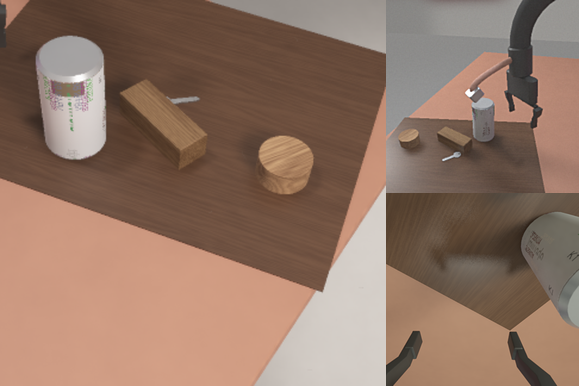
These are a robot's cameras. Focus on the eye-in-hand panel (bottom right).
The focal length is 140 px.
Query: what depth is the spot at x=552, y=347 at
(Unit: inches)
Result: Roughly 12.7 in.
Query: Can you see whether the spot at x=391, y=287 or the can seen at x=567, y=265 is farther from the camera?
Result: The spot at x=391, y=287 is the farther one.
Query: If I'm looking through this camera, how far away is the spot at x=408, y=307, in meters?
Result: Approximately 0.262 m.
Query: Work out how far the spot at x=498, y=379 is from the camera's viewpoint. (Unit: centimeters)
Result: Roughly 41.2 cm from the viewpoint.
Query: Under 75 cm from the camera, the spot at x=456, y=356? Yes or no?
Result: Yes
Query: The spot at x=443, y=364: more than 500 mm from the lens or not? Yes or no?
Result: No
